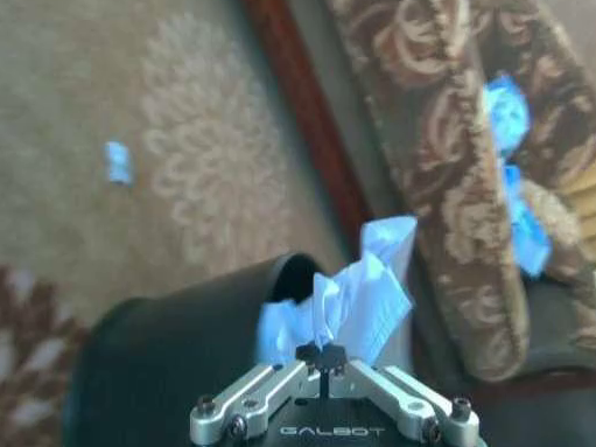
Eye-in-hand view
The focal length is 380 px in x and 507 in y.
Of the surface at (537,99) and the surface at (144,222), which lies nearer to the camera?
The surface at (144,222).
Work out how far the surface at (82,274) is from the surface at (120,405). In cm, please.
14.5 cm.
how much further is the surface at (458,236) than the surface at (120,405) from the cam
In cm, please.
50.4 cm.
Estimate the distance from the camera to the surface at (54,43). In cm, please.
48.9 cm.
